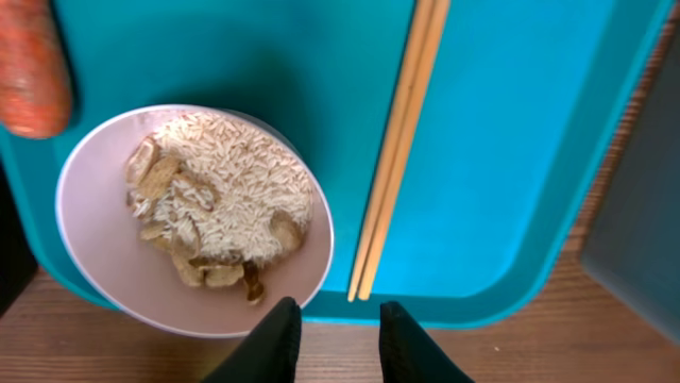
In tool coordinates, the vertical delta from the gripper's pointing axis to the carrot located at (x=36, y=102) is 0.042 m up.
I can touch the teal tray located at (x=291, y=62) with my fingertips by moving 0.023 m left, 0.055 m up and 0.106 m forward.
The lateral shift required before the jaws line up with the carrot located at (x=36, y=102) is 0.129 m left.
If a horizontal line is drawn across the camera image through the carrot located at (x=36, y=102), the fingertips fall below it.
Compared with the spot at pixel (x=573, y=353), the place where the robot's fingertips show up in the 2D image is higher.
